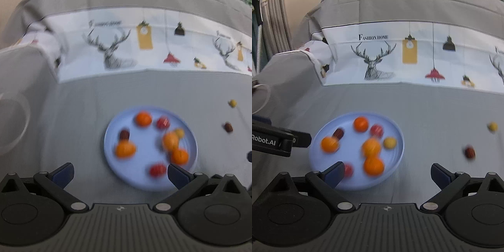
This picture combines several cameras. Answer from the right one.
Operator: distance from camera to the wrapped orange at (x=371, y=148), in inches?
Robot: Estimated at 10.6 in.
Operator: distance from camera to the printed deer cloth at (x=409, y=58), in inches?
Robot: Maybe 21.2 in.
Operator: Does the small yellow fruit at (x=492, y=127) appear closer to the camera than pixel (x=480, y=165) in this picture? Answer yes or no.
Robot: No.
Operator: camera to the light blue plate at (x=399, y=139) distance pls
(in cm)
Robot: 29.5 cm, roughly.
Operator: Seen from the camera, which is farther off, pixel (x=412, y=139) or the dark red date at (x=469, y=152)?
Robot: Pixel (x=412, y=139).
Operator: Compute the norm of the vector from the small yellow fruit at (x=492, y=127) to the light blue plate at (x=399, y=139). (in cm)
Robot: It comes to 26.4 cm.
